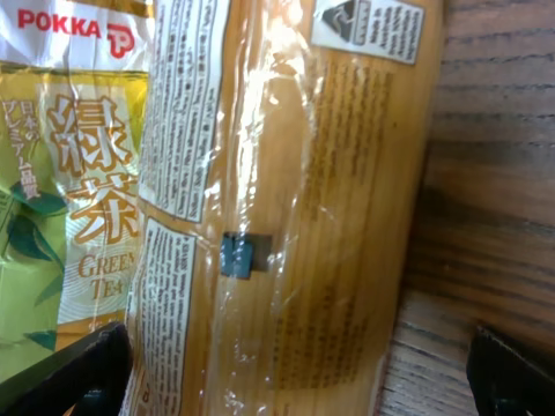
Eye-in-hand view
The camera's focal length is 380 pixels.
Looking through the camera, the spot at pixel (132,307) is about 0.098 meters away.
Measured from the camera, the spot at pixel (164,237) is 0.085 meters away.
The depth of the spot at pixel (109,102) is 0.115 meters.
